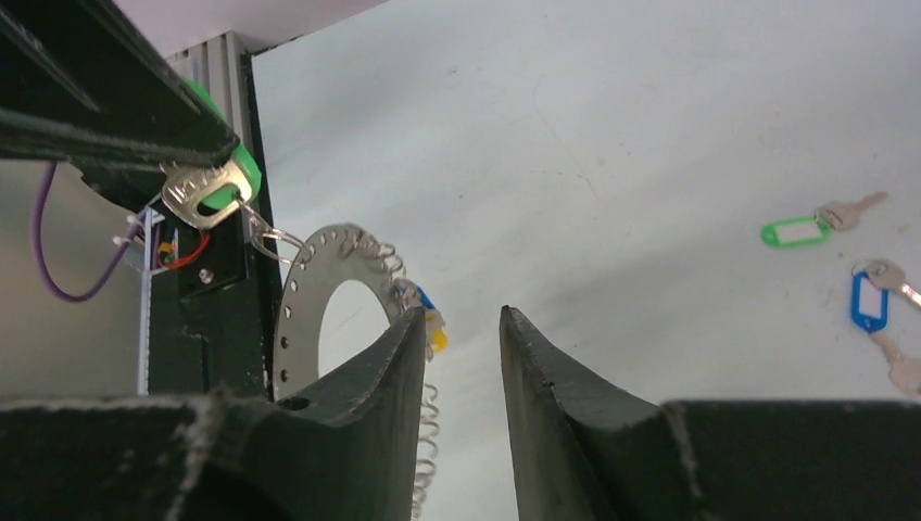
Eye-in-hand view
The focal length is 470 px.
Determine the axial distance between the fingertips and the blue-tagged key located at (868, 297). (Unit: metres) 0.115 metres along the approach axis.
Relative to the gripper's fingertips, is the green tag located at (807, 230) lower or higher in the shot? The green tag located at (807, 230) is higher in the shot.
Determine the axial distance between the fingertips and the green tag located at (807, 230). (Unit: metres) 0.174 metres along the approach axis.
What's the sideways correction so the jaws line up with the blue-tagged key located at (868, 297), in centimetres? Best guess: 29.8 centimetres right.
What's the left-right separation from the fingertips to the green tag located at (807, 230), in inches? My estimate is 10.9 inches right.
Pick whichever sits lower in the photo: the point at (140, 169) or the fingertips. In the photo, the fingertips appear lower than the point at (140, 169).
